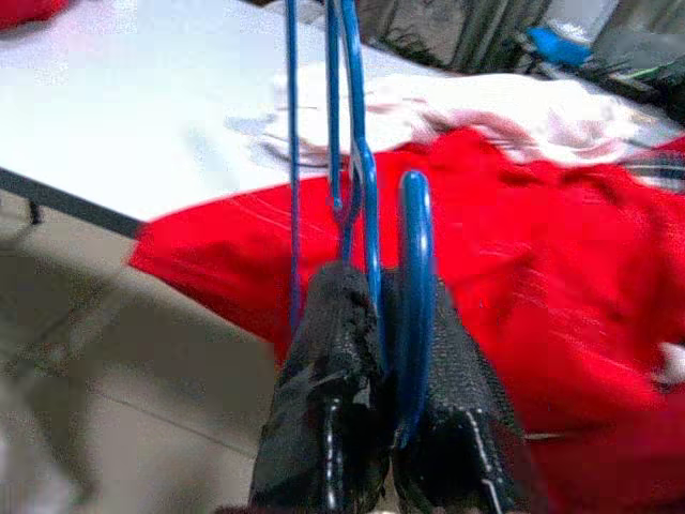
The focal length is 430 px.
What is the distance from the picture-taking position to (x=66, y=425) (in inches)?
32.80

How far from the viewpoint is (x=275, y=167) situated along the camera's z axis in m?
0.338

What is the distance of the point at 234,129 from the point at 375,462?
1.152 ft

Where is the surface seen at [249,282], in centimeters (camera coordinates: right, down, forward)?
(-4.7, 1.5, 21.8)

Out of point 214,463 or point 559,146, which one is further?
point 214,463

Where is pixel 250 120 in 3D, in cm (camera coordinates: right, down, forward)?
(-8.3, -12.0, 38.9)

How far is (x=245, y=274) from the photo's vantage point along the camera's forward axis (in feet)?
0.721

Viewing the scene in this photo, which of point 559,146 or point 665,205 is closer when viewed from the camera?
point 665,205

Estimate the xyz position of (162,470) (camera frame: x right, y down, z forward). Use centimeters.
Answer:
(-34.3, 41.4, 81.4)

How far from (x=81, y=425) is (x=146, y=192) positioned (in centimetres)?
77.3

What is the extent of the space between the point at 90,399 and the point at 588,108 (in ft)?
3.236

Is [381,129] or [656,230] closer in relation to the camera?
[656,230]

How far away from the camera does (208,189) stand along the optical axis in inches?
11.72

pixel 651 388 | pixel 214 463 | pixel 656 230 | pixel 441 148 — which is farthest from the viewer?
pixel 214 463

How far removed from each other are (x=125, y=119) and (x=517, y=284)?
1.027 ft

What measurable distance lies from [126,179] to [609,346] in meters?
0.301

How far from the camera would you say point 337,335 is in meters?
0.065

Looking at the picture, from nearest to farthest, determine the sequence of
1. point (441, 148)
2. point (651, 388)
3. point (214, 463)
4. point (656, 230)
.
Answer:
point (651, 388) → point (656, 230) → point (441, 148) → point (214, 463)

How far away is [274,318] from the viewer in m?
0.219

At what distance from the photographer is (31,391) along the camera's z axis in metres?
0.860

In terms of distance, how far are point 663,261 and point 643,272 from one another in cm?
1.1

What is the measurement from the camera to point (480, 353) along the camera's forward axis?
0.070 meters

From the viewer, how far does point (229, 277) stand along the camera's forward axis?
0.221 meters
